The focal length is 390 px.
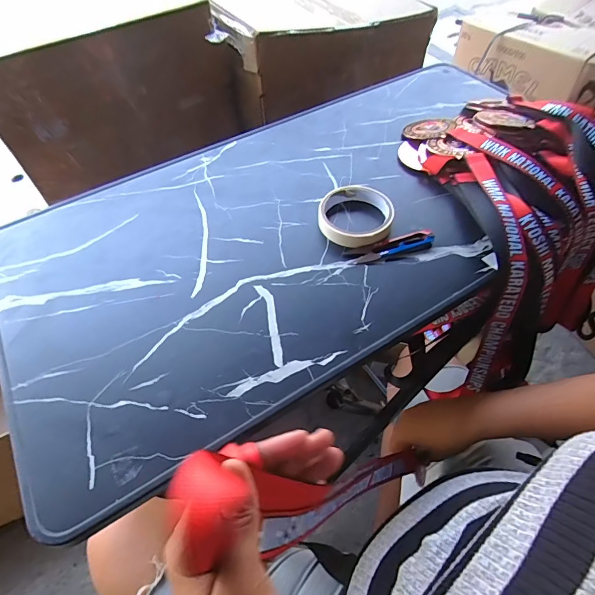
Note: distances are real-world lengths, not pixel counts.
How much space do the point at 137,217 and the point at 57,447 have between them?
0.279 m

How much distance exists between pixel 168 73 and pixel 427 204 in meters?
0.511

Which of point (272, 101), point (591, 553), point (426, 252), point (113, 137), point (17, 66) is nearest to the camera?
point (591, 553)

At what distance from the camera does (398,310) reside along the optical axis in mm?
403

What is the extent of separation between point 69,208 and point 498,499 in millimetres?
572

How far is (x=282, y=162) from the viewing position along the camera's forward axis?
0.549 m

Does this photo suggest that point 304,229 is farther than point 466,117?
No

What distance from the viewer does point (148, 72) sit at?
2.170 feet

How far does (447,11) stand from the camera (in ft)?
6.055

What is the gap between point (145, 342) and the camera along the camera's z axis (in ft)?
1.263

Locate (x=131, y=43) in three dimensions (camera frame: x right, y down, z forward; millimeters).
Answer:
(-267, -408, 626)

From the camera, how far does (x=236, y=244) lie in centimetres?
46.0

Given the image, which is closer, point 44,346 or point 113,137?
point 44,346

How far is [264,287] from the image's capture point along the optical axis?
418 millimetres

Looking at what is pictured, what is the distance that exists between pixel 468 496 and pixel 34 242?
0.545m

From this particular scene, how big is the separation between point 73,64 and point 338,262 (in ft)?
1.738

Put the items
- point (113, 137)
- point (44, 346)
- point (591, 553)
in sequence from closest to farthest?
point (591, 553)
point (44, 346)
point (113, 137)

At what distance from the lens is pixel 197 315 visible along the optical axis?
40.3cm

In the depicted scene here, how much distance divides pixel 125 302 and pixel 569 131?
1.854 ft

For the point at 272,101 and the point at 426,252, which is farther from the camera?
the point at 272,101

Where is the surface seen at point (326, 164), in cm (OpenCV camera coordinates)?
(4.0, -18.6, 54.5)

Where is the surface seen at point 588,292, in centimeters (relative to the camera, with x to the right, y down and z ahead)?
(41.7, -0.8, 55.9)

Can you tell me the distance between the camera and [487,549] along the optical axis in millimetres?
228
